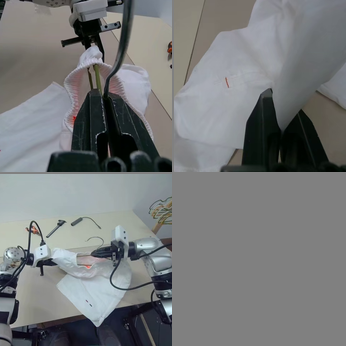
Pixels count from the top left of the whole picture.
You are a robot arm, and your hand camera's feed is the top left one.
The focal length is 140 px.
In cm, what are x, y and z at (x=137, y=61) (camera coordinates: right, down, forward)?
(16.0, -7.8, 43.6)

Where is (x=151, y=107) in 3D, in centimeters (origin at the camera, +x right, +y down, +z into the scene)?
(14.9, 4.7, 31.5)

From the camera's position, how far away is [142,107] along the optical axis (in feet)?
0.895

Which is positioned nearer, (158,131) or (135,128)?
(135,128)

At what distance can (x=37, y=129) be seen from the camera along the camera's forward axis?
0.801ft

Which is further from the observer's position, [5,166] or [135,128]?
[5,166]

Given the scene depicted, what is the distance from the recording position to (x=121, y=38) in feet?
0.215

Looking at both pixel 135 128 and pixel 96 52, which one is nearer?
pixel 135 128

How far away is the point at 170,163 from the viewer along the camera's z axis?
4.9 cm

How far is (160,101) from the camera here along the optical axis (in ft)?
1.081

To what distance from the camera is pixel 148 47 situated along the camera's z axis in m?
0.514

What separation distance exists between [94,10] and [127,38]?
0.552 ft

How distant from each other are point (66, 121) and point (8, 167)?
13.2 cm

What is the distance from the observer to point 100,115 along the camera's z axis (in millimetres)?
64

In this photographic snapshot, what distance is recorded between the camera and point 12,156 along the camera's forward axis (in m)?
0.211

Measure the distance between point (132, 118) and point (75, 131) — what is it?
0.027m

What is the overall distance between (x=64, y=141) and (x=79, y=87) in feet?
0.400
